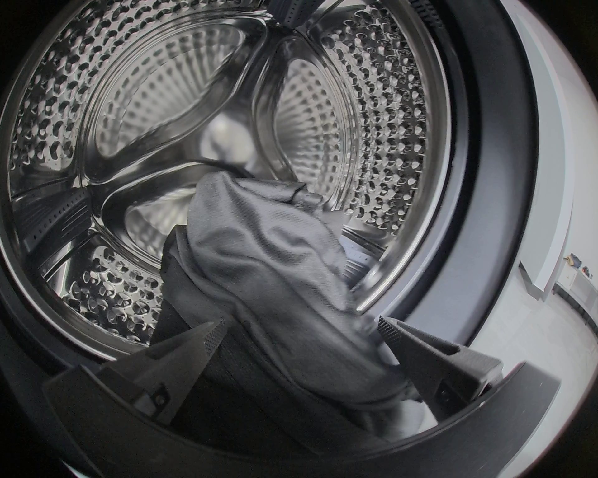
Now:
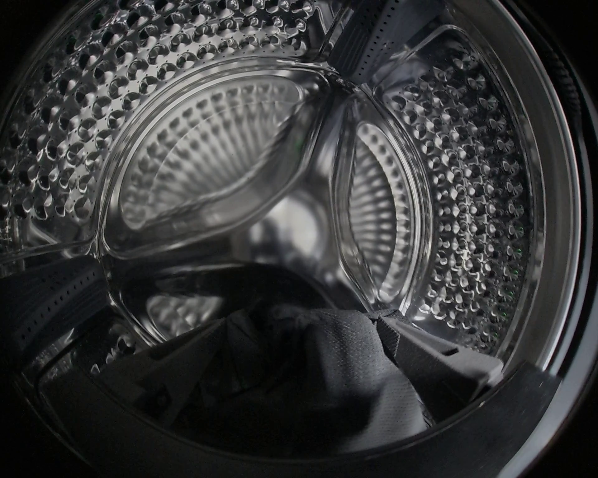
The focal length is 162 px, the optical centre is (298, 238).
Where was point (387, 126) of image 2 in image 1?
[321, 61]
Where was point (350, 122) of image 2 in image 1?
[281, 57]
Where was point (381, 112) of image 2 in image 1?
[315, 50]
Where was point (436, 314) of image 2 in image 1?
[357, 215]
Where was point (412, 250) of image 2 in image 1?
[341, 166]
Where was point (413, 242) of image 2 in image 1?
[342, 160]
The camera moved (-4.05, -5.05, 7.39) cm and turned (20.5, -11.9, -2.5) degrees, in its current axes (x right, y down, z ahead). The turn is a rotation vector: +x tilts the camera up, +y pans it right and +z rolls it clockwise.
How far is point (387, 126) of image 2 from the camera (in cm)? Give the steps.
In image 1: (321, 61)
Lens distortion: too large to triangulate
Depth by eye ≈ 20.2 cm
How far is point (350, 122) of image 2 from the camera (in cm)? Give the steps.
In image 1: (281, 57)
Lens distortion: too large to triangulate
Depth by eye ≈ 18.0 cm
